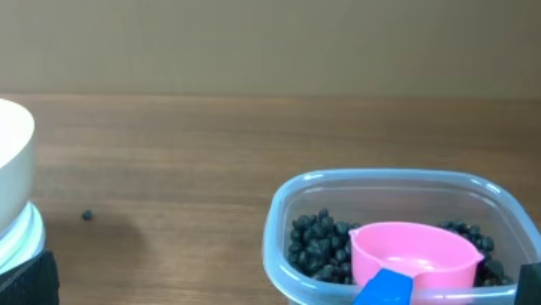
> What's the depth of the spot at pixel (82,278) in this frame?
Maybe 14.4 in.
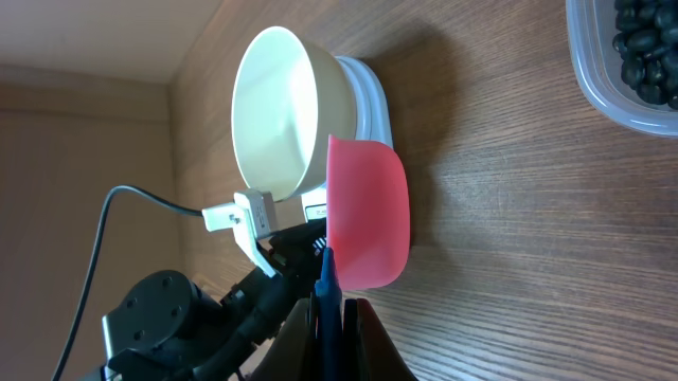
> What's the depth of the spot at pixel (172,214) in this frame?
Maybe 39.2 in.
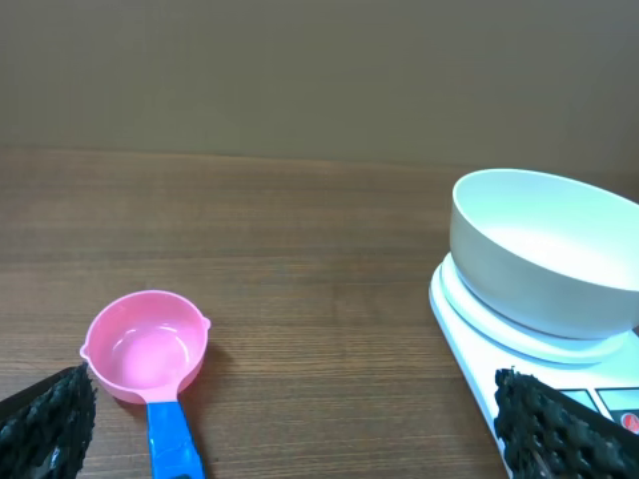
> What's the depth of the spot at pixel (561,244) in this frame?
Maybe 15.5 in.
